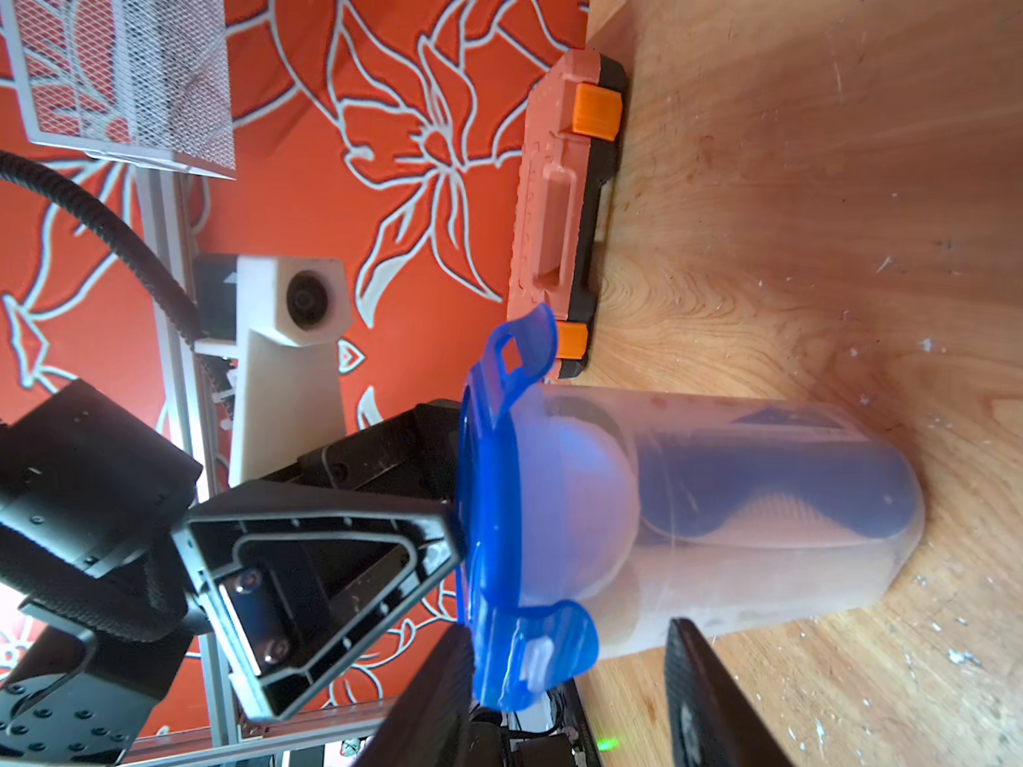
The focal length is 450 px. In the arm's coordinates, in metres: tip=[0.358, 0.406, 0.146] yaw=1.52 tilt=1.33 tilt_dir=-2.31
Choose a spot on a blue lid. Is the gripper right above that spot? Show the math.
Blue lid: at (534, 645)
Spot straight below the gripper: (986, 604)
Error right in the picture ≈ -0.010 m
Error up in the picture ≈ -0.003 m
Picture right, in the arm's axes = (cos(yaw), sin(yaw)) = (cos(1.52), sin(1.52)) = (0.051, 0.999)
Picture up, in the arm's axes = (-sin(yaw), cos(yaw)) = (-0.999, 0.051)
Move = error right × picture right + error up × picture up = -0.010 × (0.051, 0.999) + (-0.003) × (-0.999, 0.051) = (0.002, -0.010) m
Target = tip + move = (0.358, 0.406) + (0.002, -0.010) = (0.360, 0.396) m
Distance to move = √(0.002² + (-0.010)²) = 0.010 m
Lined up (within 0.02 m)? 0.010 < 0.02, so yes
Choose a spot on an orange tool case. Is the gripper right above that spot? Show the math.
Orange tool case: at (574, 101)
Spot straight below the gripper: (986, 604)
Error right in the picture ≈ -0.213 m
Error up in the picture ≈ 0.333 m
Picture right, in the arm's axes = (cos(yaw), sin(yaw)) = (cos(1.52), sin(1.52)) = (0.051, 0.999)
Picture up, in the arm's axes = (-sin(yaw), cos(yaw)) = (-0.999, 0.051)
Move = error right × picture right + error up × picture up = -0.213 × (0.051, 0.999) + 0.333 × (-0.999, 0.051) = (-0.344, -0.196) m
Target = tip + move = (0.358, 0.406) + (-0.344, -0.196) = (0.014, 0.210) m
Distance to move = √((-0.344)² + (-0.196)²) = 0.396 m
Lined up (within 0.02 m)? 0.396 ≥ 0.02, so no
